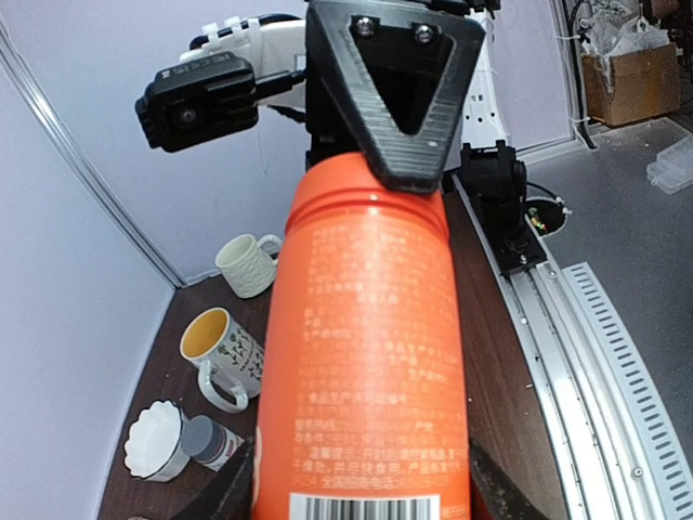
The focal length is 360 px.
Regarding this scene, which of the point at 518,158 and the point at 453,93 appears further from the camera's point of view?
the point at 518,158

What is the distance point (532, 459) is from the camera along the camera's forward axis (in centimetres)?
29.9

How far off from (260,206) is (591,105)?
0.747 meters

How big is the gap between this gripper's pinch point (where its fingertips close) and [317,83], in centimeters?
14.3

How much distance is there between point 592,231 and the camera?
1.501ft

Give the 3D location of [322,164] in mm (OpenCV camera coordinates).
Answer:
(-10, -30, 100)

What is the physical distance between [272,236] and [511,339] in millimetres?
456

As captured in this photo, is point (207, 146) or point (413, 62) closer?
point (413, 62)

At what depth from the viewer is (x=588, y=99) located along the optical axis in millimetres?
592

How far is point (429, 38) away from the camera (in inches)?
4.43

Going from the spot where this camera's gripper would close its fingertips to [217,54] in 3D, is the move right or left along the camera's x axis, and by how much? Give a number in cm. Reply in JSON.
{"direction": "left", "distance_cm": 6.2}

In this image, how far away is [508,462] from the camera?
12.16 inches

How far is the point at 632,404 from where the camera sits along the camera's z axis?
11.12 inches

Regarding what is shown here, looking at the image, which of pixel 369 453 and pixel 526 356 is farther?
pixel 526 356

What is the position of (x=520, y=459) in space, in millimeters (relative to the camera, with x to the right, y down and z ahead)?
(163, 187, 305)

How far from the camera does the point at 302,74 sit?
0.154 m

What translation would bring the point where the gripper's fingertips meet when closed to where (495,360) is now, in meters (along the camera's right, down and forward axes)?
(0.161, 0.051, 0.305)

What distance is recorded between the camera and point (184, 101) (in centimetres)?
12.9

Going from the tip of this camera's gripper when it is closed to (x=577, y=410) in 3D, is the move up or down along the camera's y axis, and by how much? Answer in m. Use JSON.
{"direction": "down", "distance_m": 0.090}

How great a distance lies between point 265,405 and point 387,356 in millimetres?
29

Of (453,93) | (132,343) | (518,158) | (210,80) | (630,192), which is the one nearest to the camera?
(453,93)

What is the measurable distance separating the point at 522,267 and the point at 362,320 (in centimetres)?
45.2

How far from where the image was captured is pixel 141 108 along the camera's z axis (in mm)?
125

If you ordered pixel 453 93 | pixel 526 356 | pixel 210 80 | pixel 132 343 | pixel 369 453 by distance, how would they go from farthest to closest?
pixel 132 343
pixel 526 356
pixel 210 80
pixel 453 93
pixel 369 453

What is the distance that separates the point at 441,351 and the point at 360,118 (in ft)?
0.214

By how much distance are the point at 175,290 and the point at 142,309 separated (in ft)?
0.452

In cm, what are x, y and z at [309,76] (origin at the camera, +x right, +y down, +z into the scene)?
(-2.0, -8.3, 13.9)
